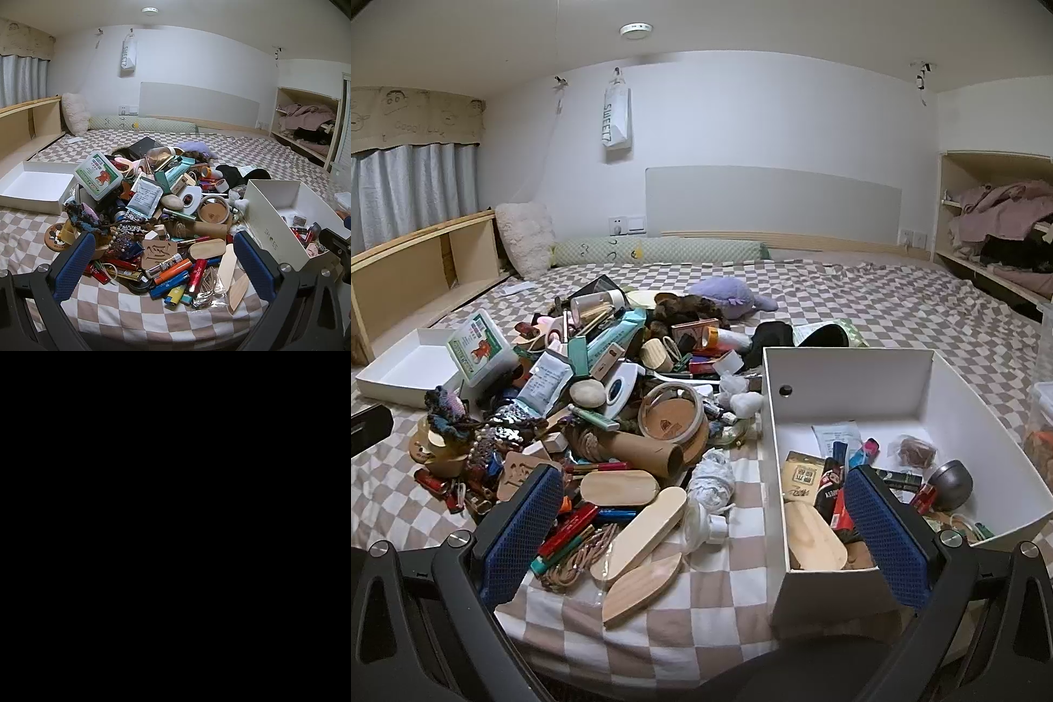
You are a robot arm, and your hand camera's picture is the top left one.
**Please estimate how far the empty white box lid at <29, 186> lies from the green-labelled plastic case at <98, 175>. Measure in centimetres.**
about 37.7 cm

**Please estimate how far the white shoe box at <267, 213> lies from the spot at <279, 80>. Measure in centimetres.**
about 171.4 cm

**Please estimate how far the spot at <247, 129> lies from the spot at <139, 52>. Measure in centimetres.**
about 125.6 cm

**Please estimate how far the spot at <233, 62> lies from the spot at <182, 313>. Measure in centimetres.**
about 172.2 cm

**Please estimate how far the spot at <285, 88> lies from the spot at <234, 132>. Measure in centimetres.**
about 78.8 cm

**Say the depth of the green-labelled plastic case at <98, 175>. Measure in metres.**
about 0.358 m

